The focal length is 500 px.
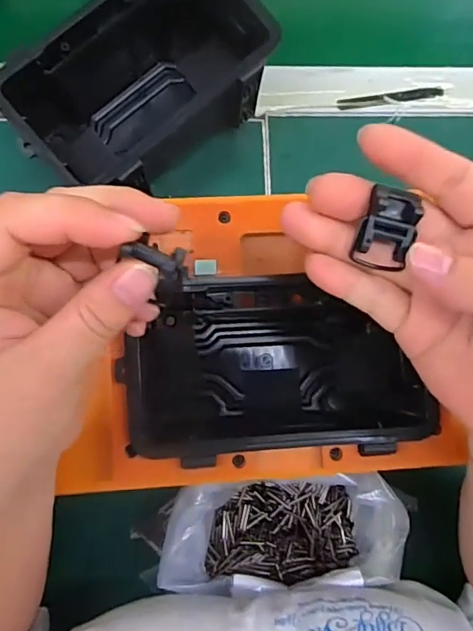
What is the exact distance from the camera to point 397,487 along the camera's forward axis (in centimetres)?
40.1

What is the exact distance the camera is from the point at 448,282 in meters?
0.18

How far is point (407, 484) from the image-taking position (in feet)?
1.31

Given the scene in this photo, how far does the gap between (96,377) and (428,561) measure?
31.2 centimetres

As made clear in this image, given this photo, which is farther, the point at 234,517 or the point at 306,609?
the point at 234,517

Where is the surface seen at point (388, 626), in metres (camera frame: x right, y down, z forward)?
(0.086, 0.176, 0.280)

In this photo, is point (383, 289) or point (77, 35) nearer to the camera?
point (383, 289)

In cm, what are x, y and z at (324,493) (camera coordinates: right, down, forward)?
(6.3, 12.8, 35.5)

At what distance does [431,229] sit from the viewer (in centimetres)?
21.0

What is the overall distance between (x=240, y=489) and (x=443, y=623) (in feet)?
0.48

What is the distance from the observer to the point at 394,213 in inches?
7.93

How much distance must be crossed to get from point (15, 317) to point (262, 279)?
0.15m

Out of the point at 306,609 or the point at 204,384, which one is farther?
the point at 204,384

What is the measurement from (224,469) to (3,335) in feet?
0.50

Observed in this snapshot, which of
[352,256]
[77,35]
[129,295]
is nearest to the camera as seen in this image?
[129,295]

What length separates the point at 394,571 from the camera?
1.099 feet

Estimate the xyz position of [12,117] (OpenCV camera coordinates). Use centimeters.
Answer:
(-14.0, -12.4, 31.3)

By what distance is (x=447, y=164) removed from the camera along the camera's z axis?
0.649 ft

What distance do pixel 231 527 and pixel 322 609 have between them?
3.27 inches

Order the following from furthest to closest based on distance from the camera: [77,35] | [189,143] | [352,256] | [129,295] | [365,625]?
[189,143], [77,35], [365,625], [352,256], [129,295]

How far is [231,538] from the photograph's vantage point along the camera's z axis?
0.35 m

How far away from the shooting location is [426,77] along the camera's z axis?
0.43 metres

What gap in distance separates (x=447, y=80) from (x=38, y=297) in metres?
0.40
